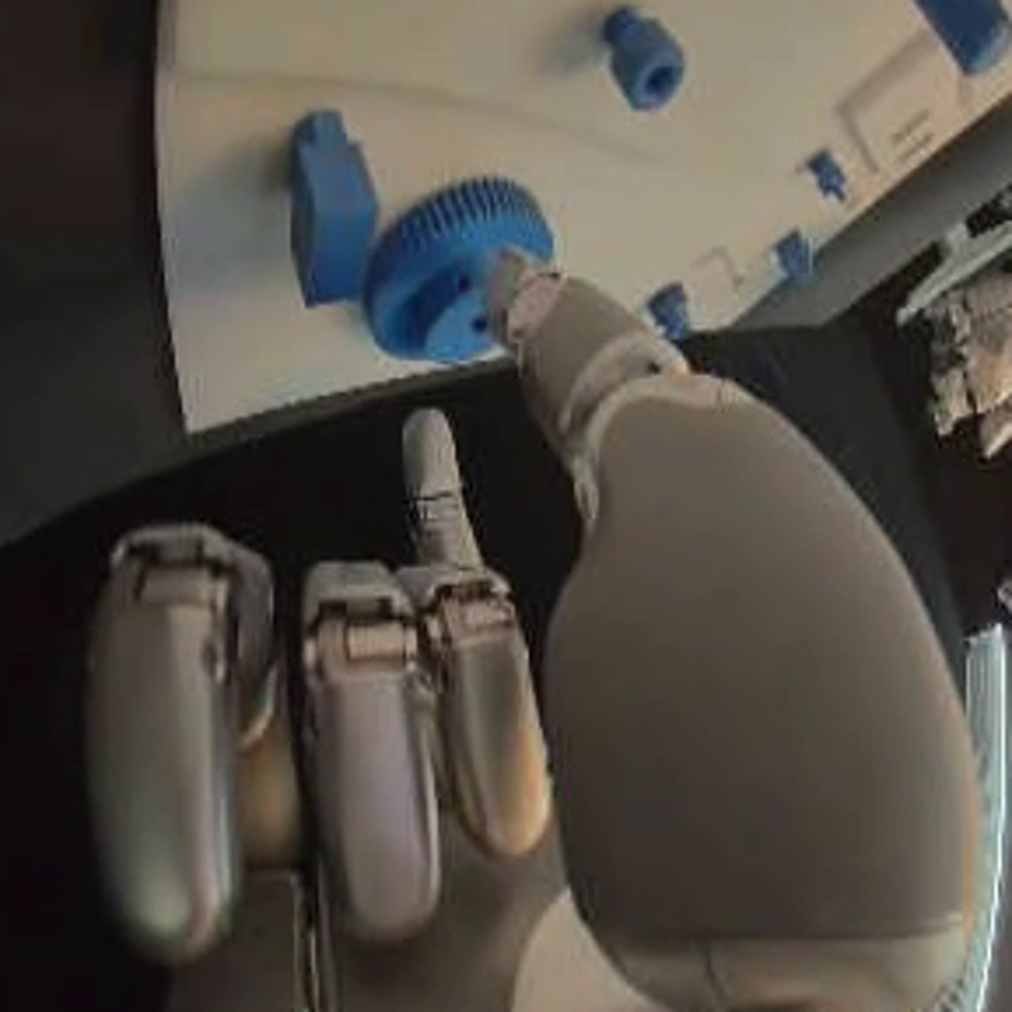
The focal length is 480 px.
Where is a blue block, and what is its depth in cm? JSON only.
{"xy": [334, 204], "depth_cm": 7.1}
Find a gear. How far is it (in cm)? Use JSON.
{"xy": [446, 267], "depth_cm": 11.7}
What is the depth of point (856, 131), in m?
0.160
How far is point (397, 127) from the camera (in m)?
0.084
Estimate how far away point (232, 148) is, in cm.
6.8
